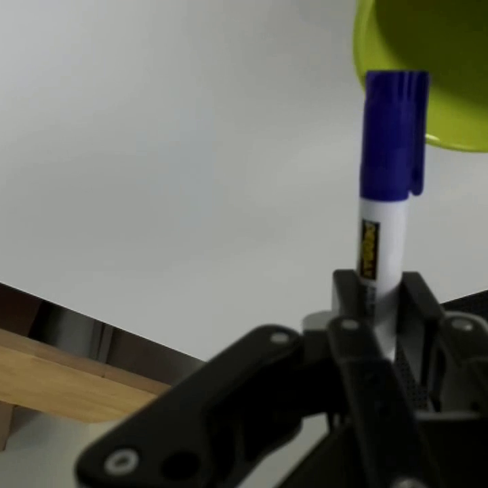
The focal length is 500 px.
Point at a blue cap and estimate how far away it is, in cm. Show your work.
Position in the image: (398, 89)
Edges: (390, 200), (398, 71)
Span in the image = sqrt((398 - 390)^2 + (200 - 71)^2) = 129 px
True span ≈ 3.6 cm
Depth = focal length * true span / span in the image = 500 * 3.6 / 129 = 14.0 cm
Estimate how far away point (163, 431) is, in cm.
9.0
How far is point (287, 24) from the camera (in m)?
0.25
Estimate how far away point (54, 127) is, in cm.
32.9
